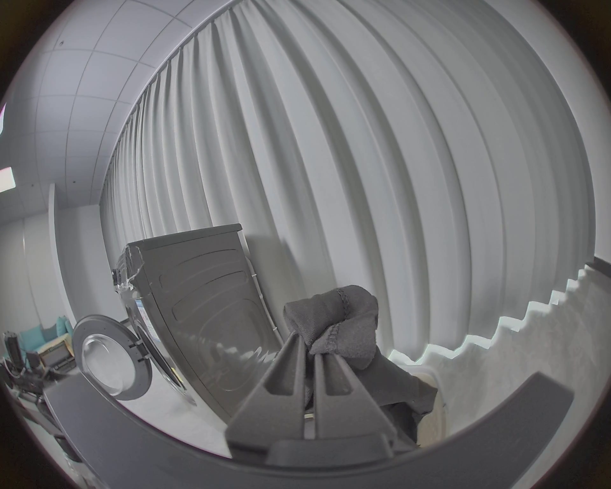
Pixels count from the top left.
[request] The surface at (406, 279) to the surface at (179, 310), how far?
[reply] 75.2cm
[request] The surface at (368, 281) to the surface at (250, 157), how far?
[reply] 78.3cm
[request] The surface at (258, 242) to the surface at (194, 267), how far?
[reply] 36.4cm
